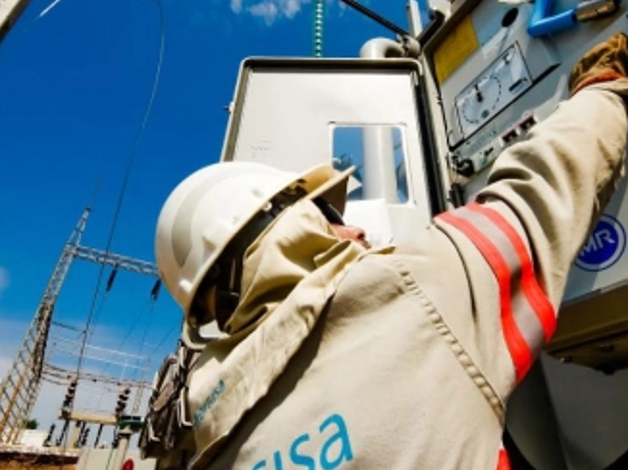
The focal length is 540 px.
Q1. How long is the white hard hat at (226, 214), as best you can tell?
A1. 32.3 cm.

Q2. What distance separates the work glove at (613, 68) from the camera?
A2. 70.4 cm.

Q3. The yellow metal plate at (455, 49) or the white hard hat at (226, 214): which one is farther away from the camera?
A3. The yellow metal plate.

